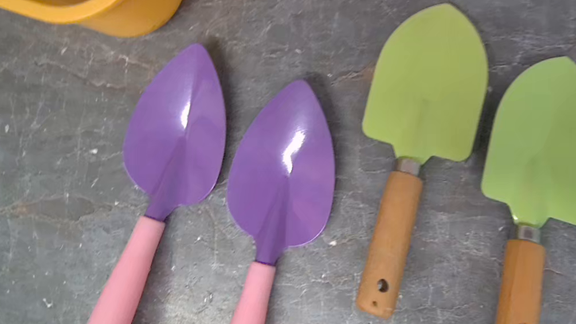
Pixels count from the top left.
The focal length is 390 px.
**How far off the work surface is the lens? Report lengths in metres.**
approx. 0.263 metres

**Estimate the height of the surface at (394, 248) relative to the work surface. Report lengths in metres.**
approx. 0.030 metres

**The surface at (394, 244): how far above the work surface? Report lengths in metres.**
approx. 0.029 metres

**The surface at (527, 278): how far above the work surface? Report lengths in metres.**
approx. 0.025 metres

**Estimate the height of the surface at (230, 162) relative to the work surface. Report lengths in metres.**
approx. 0.000 metres

